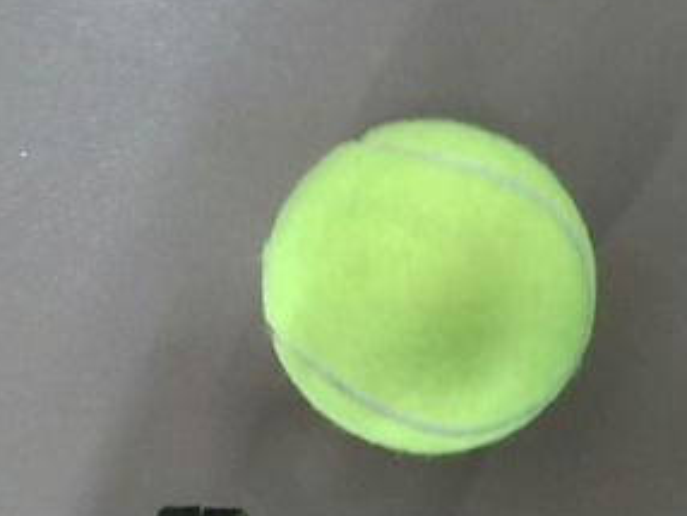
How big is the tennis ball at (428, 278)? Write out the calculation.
Physical size ≈ 6.2 cm
Edge pixels: (428, 121), (428, 452)
Size in pixels = 452 − 121 = 331 px
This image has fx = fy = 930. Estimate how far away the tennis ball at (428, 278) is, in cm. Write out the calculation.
Depth = focal length × physical size / size in pixels = 930 × 6.2 / 331 = 17.4 cm
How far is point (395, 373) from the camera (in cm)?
16.5
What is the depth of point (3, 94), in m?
0.21
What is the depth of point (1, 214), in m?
0.22
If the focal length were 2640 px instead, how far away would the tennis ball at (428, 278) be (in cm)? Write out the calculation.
Depth = focal length × physical size / size in pixels = 2640 × 6.2 / 331 = 49.5 cm
